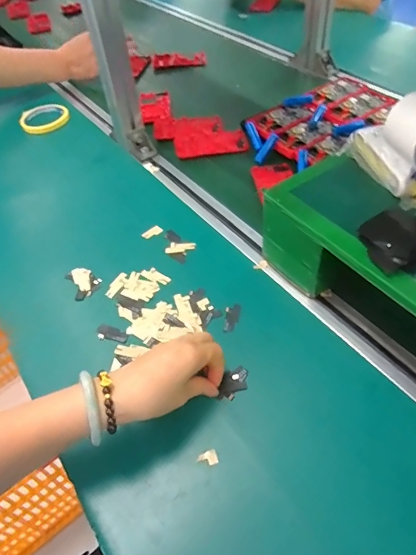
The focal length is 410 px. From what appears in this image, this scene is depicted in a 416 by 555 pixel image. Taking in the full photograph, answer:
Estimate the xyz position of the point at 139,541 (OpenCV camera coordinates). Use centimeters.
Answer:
(-6.8, 26.2, 40.8)

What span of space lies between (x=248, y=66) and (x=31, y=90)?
0.471 m

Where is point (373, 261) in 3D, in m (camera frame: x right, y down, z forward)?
(0.148, -0.014, 0.369)

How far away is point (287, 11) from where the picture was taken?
1074 millimetres

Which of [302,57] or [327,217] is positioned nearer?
[327,217]

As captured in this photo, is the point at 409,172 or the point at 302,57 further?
the point at 302,57

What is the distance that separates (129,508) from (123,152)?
53.8 centimetres

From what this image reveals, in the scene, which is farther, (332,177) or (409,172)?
(332,177)

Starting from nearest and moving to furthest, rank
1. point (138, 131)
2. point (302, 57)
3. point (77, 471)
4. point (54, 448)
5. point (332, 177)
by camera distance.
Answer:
point (54, 448) < point (77, 471) < point (332, 177) < point (138, 131) < point (302, 57)

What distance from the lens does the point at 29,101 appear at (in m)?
0.855

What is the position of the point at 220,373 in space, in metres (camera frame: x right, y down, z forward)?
(0.012, 0.097, 0.413)

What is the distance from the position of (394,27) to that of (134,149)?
2.849ft

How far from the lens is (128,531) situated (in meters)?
0.409

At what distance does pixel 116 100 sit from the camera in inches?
25.52

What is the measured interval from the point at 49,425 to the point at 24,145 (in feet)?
2.008

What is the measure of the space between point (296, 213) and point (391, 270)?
0.371ft

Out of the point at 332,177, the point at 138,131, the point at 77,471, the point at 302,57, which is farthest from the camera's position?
the point at 302,57

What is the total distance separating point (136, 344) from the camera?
46.4 cm

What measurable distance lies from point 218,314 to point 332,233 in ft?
0.528

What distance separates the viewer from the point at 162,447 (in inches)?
16.81

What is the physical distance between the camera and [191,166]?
0.707 meters

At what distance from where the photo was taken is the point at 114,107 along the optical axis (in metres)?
0.657

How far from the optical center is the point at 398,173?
41.7 centimetres
